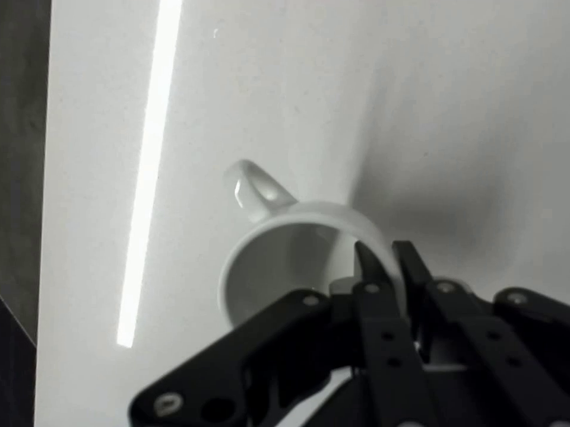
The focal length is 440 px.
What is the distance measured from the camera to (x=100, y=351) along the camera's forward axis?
281mm

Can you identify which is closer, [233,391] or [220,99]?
[233,391]

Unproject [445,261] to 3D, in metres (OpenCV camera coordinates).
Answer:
(0.077, 0.023, 0.204)

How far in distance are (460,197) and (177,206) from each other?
141mm

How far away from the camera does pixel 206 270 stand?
241mm

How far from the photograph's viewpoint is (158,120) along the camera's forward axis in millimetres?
219

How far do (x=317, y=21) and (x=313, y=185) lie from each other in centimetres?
7.2

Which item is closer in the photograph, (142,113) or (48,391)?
(142,113)

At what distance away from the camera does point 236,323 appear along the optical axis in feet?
0.54

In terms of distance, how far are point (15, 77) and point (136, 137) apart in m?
1.35

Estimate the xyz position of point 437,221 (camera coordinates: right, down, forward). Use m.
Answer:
(0.071, 0.004, 0.199)

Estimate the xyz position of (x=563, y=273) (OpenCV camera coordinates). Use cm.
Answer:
(12.7, 2.7, 19.2)

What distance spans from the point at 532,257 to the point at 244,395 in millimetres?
161

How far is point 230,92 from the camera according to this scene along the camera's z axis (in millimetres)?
205

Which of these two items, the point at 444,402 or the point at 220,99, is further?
the point at 220,99

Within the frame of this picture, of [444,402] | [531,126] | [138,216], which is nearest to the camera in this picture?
[444,402]

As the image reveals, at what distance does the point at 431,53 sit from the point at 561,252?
4.16 inches

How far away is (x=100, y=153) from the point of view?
0.23 metres

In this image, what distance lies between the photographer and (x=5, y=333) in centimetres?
160.2

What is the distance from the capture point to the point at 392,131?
191mm

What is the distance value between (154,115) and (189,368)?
155 millimetres

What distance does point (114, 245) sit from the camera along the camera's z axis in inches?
9.92

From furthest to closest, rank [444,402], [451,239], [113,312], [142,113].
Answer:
1. [113,312]
2. [142,113]
3. [451,239]
4. [444,402]
